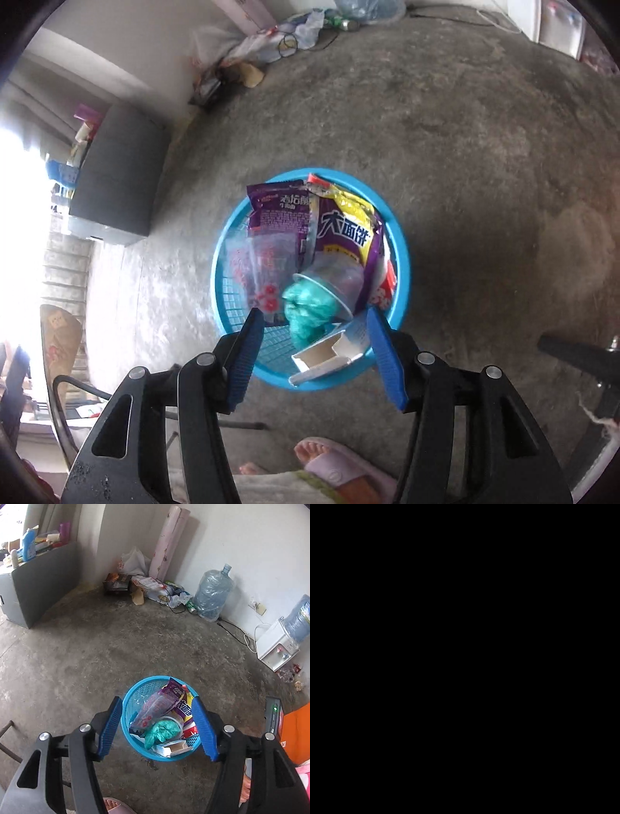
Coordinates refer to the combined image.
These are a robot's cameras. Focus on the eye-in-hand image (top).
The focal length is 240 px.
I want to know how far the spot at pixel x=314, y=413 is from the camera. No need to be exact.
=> 43 cm
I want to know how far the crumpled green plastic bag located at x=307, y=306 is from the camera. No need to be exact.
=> 25 cm
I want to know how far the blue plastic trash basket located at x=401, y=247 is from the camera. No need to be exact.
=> 21 cm
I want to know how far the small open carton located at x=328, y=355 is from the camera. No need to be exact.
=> 21 cm
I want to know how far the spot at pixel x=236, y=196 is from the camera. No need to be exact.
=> 62 cm
